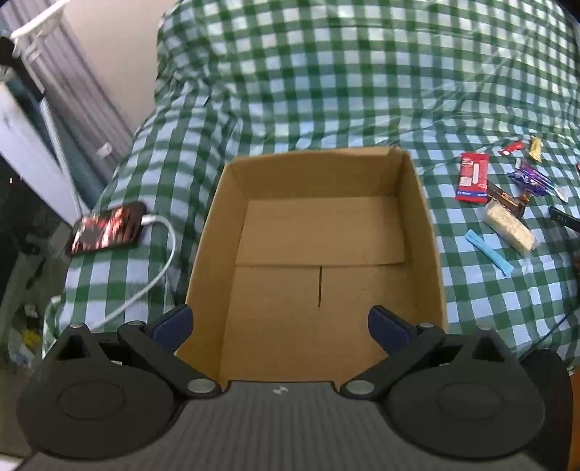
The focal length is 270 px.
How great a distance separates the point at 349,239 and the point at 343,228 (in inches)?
0.89

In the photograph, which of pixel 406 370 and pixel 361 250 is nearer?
pixel 406 370

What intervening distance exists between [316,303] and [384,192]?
211mm

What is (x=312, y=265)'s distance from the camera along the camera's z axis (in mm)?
389

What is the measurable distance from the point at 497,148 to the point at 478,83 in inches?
6.76

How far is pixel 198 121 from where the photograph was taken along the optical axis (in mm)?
497

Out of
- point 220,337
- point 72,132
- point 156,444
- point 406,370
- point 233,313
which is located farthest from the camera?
point 72,132

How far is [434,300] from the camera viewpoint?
24.6cm

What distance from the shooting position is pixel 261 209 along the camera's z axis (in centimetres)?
46.1

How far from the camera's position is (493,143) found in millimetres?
448

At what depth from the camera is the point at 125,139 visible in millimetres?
825

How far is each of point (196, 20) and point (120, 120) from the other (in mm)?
539

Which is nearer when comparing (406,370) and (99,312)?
(406,370)

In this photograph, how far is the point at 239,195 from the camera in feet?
1.427

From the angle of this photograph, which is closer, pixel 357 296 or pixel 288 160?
pixel 357 296

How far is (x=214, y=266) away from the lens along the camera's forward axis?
350 mm

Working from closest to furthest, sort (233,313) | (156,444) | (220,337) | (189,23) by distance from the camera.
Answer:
1. (156,444)
2. (220,337)
3. (233,313)
4. (189,23)

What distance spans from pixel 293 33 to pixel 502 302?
0.648 meters

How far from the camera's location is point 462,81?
447mm

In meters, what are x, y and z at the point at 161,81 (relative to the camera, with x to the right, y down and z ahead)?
(-0.342, -0.457, 0.612)

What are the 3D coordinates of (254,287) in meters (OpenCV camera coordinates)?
(-0.040, 0.066, 0.390)

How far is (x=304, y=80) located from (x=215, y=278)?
0.476 meters

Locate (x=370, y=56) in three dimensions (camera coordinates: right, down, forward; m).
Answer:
(0.194, -0.411, 0.469)
